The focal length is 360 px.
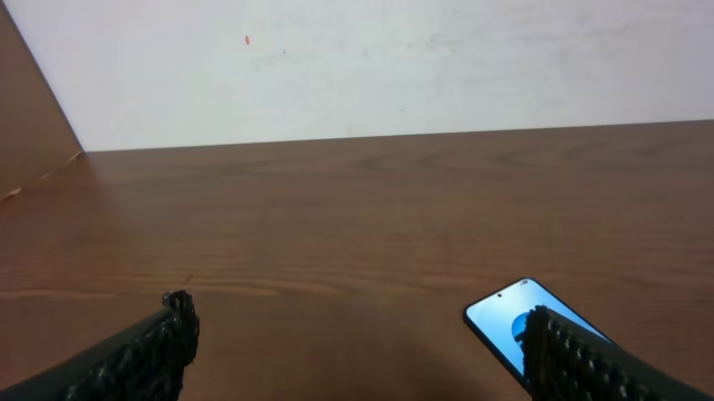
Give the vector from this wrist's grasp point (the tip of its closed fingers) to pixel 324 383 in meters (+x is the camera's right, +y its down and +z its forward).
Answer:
(-0.024, 0.094, 0.157)

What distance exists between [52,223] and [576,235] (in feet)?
2.029

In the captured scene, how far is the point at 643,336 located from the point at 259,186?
435 millimetres

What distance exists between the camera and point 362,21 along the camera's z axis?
516mm

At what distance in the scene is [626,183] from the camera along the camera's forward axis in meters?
0.436

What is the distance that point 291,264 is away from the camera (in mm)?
360

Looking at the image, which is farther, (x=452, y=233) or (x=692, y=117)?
(x=692, y=117)

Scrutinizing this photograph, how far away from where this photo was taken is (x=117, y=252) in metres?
0.398

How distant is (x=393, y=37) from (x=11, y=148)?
0.595 meters

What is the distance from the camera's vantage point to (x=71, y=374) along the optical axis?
2.43 inches

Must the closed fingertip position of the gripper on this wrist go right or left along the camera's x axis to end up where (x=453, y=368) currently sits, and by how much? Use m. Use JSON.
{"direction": "right", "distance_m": 0.067}

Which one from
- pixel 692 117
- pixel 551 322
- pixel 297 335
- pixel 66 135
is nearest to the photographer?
pixel 551 322

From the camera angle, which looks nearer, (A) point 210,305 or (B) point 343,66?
(A) point 210,305

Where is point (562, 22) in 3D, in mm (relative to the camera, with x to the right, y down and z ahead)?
(285, -251, 503)

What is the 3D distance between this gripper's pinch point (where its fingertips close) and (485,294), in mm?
243

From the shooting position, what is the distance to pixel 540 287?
0.296 m

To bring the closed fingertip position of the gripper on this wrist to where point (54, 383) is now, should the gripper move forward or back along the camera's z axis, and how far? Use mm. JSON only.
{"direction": "back", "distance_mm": 36}

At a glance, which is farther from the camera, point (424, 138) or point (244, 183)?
point (424, 138)

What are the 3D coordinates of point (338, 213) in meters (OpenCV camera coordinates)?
(-0.025, 0.014, 0.428)

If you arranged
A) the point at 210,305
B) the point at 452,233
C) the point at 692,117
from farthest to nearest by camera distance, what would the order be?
the point at 692,117
the point at 452,233
the point at 210,305

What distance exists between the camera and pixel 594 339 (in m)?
0.075

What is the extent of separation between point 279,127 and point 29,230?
35.8cm

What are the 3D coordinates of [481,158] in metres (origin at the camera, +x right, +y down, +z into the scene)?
(0.173, -0.060, 0.514)

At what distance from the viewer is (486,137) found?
1.884 feet

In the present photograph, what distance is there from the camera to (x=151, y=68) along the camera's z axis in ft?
1.862

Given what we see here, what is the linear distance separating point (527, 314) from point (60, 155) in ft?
2.436

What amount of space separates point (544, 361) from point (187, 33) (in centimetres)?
61.4
